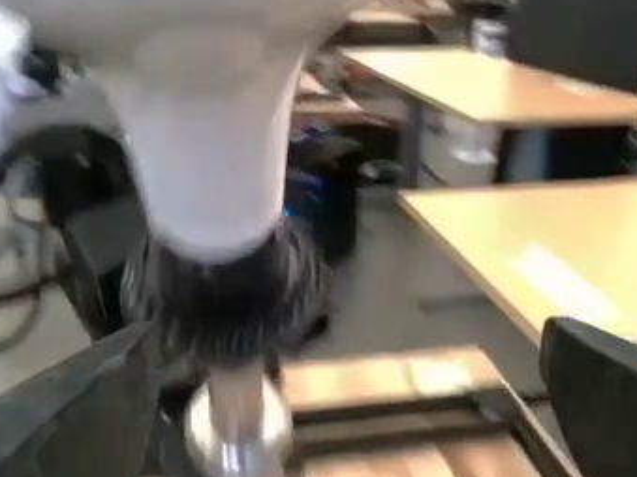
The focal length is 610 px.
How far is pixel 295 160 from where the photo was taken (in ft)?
8.020

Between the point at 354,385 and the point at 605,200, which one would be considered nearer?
the point at 354,385

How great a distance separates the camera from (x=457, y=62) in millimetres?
2861

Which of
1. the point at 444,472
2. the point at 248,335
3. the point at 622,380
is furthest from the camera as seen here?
the point at 444,472

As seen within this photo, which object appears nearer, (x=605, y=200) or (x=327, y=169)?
(x=605, y=200)

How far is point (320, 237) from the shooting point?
8.351 feet

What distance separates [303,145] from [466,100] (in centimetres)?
76.2

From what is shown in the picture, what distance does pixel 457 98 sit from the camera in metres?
2.096

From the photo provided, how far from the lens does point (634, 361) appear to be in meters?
0.086

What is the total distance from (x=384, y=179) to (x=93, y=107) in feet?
10.704

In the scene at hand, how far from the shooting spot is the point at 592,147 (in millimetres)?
2071

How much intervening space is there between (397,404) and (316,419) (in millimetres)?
104

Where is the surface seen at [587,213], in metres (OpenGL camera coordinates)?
(0.534, 0.050, -1.218)

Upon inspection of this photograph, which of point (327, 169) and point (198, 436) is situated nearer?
point (198, 436)

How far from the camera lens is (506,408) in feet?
2.449

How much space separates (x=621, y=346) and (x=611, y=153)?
7.293 feet

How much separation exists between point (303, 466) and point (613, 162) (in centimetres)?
181.9

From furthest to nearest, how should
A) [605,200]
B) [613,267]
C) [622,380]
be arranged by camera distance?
[605,200] > [613,267] > [622,380]

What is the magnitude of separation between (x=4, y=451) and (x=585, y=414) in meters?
0.081

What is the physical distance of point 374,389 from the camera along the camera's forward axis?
79.9 centimetres

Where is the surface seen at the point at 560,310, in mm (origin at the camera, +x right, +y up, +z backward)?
(344, -103, -867)

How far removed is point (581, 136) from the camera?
2056mm

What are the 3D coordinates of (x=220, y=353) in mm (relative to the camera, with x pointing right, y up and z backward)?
(-29, -34, -177)
